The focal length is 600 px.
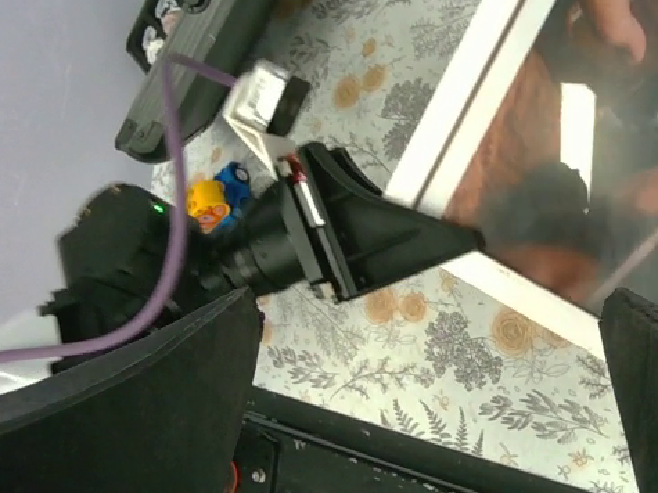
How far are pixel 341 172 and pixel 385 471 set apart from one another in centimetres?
31.7

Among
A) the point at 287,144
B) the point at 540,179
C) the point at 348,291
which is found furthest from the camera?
the point at 287,144

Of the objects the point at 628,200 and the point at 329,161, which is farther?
the point at 329,161

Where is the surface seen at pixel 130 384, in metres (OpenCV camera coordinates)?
(-0.028, 0.020, 0.093)

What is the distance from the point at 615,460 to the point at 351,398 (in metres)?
0.264

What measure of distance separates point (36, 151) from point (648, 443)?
0.904 meters

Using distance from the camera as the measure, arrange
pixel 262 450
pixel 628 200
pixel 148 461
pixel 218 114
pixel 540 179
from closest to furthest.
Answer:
pixel 148 461, pixel 628 200, pixel 540 179, pixel 262 450, pixel 218 114

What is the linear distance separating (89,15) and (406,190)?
719mm

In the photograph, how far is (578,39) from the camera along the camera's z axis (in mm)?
318

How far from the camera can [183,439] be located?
0.109m

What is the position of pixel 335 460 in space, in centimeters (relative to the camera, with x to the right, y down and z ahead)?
(0.9, 21.1, 60.5)

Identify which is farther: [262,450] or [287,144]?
[262,450]

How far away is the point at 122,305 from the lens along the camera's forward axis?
1.249 ft

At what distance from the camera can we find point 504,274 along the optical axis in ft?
1.163

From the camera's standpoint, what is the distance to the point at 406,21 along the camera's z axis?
0.613 meters

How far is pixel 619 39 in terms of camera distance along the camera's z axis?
304 millimetres

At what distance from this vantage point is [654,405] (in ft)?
0.341

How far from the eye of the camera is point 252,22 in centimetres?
67.1

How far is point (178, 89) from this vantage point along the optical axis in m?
0.585

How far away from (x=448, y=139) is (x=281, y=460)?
1.408 feet

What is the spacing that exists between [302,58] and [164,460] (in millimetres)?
672

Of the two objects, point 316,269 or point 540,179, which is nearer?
point 540,179

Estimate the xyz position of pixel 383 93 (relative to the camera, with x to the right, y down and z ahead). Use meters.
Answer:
(0.057, -0.161, 0.624)
